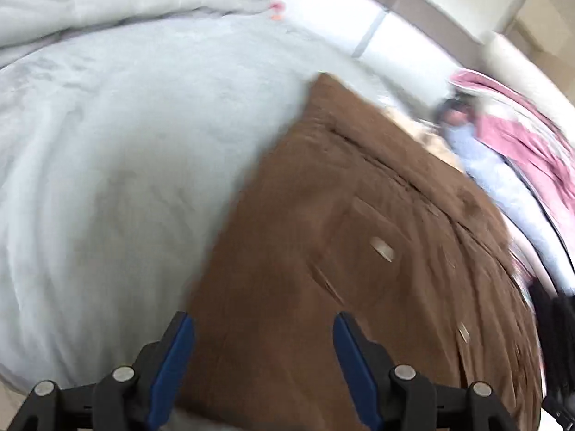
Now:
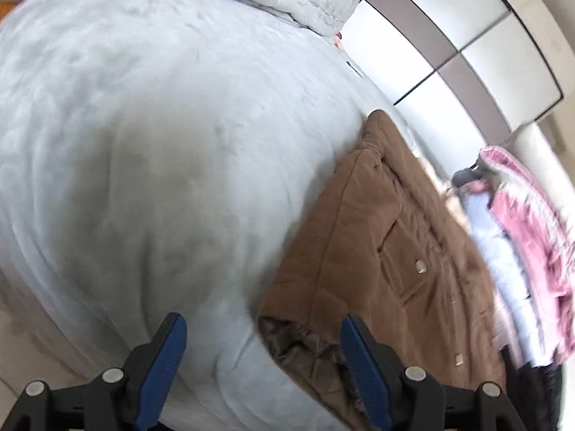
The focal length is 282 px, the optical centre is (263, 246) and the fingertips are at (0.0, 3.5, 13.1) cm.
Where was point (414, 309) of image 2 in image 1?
[377, 308]
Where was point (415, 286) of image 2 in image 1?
[381, 282]
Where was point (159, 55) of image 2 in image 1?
[34, 143]
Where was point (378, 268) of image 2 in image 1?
[307, 286]
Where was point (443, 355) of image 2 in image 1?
[431, 346]
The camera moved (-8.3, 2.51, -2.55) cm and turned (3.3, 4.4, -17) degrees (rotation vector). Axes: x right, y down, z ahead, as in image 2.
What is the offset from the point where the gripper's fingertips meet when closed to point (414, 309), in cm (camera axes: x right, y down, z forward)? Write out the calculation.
Match in image 1: (377, 308)
Lens distortion: too large to triangulate
Estimated depth ≈ 23.0 cm
Right of the camera ≈ 13.9 cm
Down from the camera ≈ 5.8 cm
From the fingertips = (right, down, depth) − fingertips = (13.9, 5.8, 23.0) − (0.0, 3.5, 13.1) = (13.9, 2.3, 9.9) cm
If I closed now, would that point be between the fingertips? no
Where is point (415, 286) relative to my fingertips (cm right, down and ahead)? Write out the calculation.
Match in image 1: (381, 282)
Lens distortion: too large to triangulate
Estimated depth ≈ 24.4 cm
Right of the camera ≈ 14.8 cm
Down from the camera ≈ 3.9 cm
From the fingertips = (right, down, depth) − fingertips = (14.8, 3.9, 24.4) − (0.0, 3.5, 13.1) = (14.8, 0.4, 11.3) cm
If I closed now, would that point be between the fingertips? no
